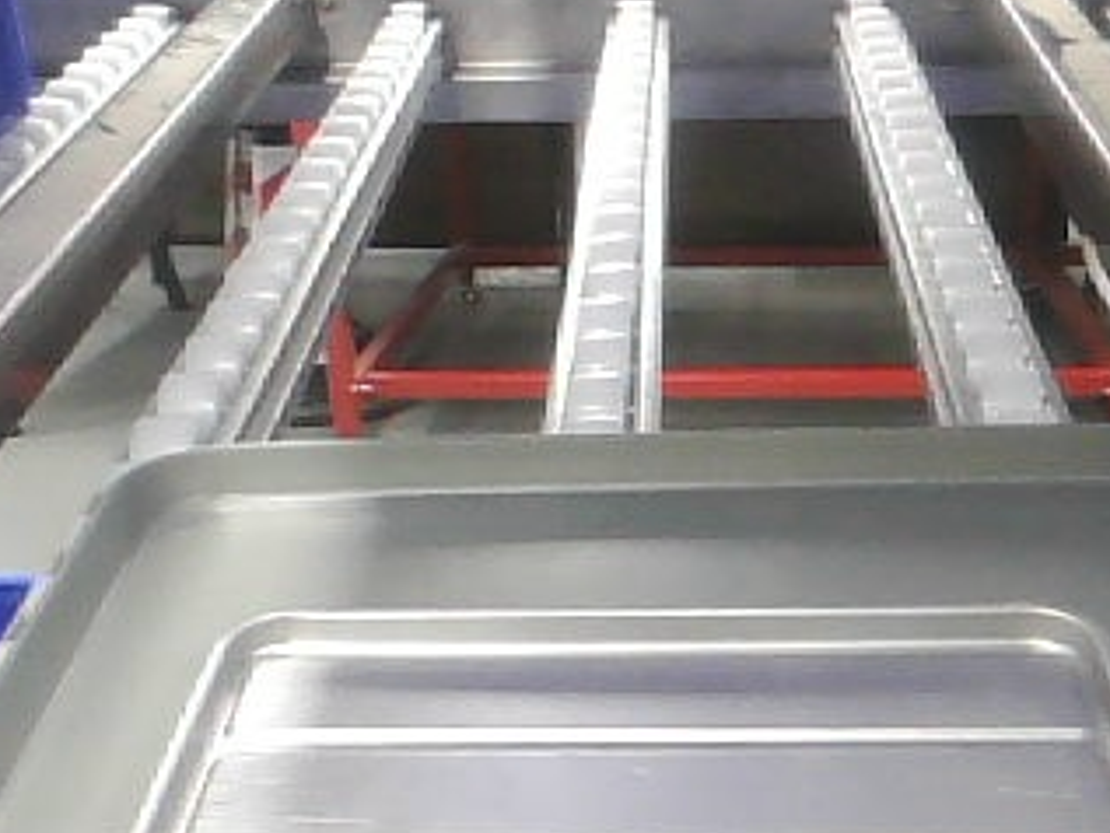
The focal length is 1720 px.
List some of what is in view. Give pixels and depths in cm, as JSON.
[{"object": "silver metal tray", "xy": [400, 729], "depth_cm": 43.9}]
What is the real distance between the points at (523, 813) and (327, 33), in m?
0.911
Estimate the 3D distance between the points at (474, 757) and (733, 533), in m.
0.136
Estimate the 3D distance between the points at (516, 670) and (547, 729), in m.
0.038
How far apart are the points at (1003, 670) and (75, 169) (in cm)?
52.9
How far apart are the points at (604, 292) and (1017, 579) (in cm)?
28.8
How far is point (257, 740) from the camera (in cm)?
43.7
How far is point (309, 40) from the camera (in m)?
1.168
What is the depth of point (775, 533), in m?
0.527
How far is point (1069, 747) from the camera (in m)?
0.425
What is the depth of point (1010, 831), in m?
0.397
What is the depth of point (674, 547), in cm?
52.1
